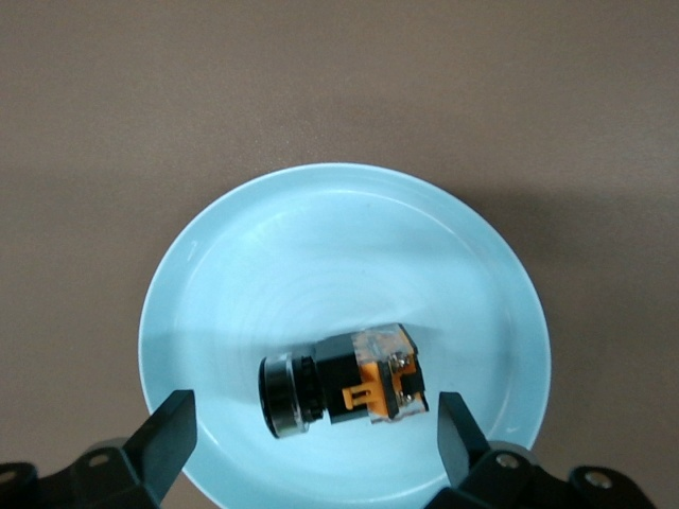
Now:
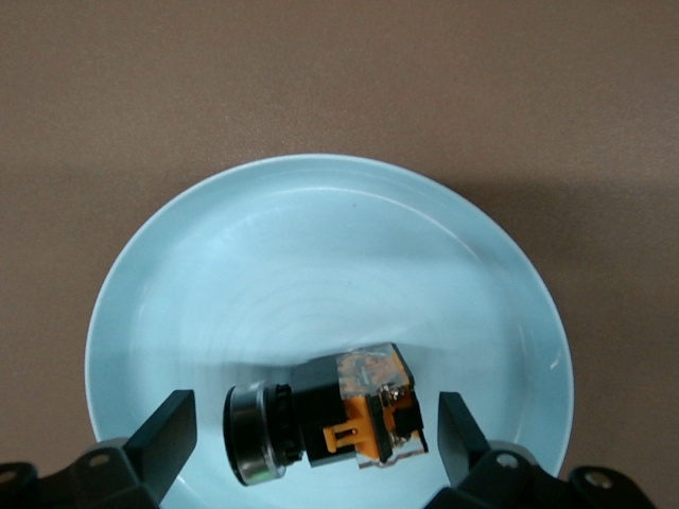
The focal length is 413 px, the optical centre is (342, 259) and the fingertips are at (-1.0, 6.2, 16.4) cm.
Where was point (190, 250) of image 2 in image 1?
[227, 243]
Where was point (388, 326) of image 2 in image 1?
[396, 308]
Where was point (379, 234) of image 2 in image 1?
[389, 231]
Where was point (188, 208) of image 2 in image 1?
[227, 208]
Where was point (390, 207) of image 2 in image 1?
[399, 207]
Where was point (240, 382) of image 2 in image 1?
[269, 354]
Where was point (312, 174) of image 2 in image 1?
[333, 179]
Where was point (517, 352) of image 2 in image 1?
[505, 332]
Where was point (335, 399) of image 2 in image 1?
[351, 365]
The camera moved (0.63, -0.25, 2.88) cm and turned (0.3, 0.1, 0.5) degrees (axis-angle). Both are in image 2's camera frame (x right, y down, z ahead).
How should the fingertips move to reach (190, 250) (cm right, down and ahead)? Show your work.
Match in image 1: (227, 243)
Lens distortion: small
With the camera's turn undone = (227, 243) rotated by (-0.3, -0.1, -0.5) degrees = (226, 246)
Shift in x = 226 - 190 = 36 px
Pixels from centre = 226 - 342 = -116 px
Depth = (focal length × move right - pixels from centre × move ahead) / shift = (413 × 0.63 - (-116) × 2.88) / 36 = (260.19 - (-334.08)) / 36 = 594.27 / 36 = 16.5 cm
Right of the camera = (x - centre x) × depth / focal length = (190 - 342) × 16.5 / 413 = -6.1 cm
Down from the camera = (y - centre y) × depth / focal length = (250 - 259) × 16.5 / 413 = -0.4 cm
From the fingertips = (right, down, depth) - fingertips = (-6.1, -0.4, 16.5) - (-1.0, 6.2, 16.4) = (-5.1, -6.6, 0.1) cm
Between the fingers? no
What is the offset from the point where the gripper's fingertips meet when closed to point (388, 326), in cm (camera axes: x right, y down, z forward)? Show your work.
Match in image 1: (396, 308)
Lens distortion: small
With the camera's turn undone = (396, 308) rotated by (-0.3, -0.1, -0.5) degrees = (396, 310)
Shift in y = 310 - 326 = -16 px
Pixels from centre = 310 - 259 = 51 px
Depth = (focal length × move down - pixels from centre × move ahead) / shift = (413 × (-0.25) - 51 × 2.88) / (-16) = (-103.25 - 146.88) / (-16) = -250.13 / (-16) = 15.6 cm
Right of the camera = (x - centre x) × depth / focal length = (388 - 342) × 15.6 / 413 = 1.7 cm
Down from the camera = (y - centre y) × depth / focal length = (326 - 259) × 15.6 / 413 = 2.5 cm
From the fingertips = (right, down, depth) - fingertips = (1.7, 2.5, 15.6) - (-1.0, 6.2, 16.4) = (2.7, -3.7, -0.8) cm
Between the fingers? no
